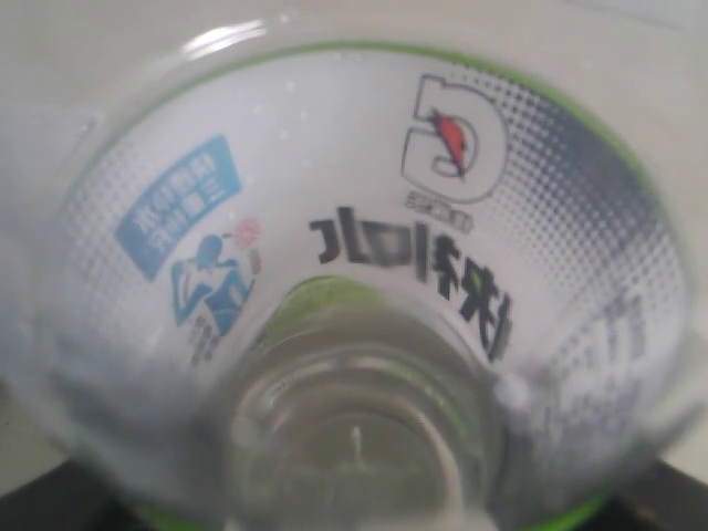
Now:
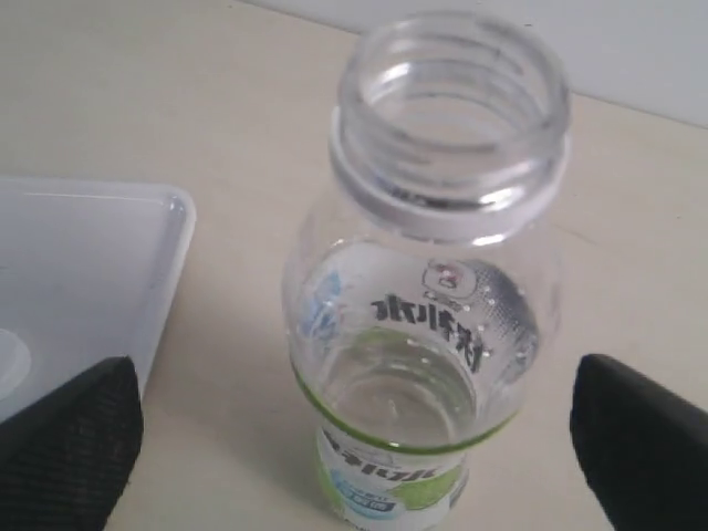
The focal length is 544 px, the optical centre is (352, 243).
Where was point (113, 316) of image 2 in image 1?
out of view
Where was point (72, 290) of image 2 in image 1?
out of view
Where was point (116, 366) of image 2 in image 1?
on the gripper
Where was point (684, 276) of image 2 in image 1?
out of view
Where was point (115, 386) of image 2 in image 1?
on the gripper
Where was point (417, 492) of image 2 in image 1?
out of view
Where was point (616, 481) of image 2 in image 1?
on the gripper
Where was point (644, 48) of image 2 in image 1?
out of view
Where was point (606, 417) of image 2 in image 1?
on the gripper
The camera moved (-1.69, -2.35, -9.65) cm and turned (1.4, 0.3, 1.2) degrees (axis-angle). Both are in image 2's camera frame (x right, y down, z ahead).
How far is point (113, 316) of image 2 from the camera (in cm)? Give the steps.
Match in image 1: out of view, so can't triangulate
Estimated depth ~ 32.5 cm
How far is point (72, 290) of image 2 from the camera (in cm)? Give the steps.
Match in image 1: out of view, so can't triangulate
Estimated depth ~ 33.6 cm
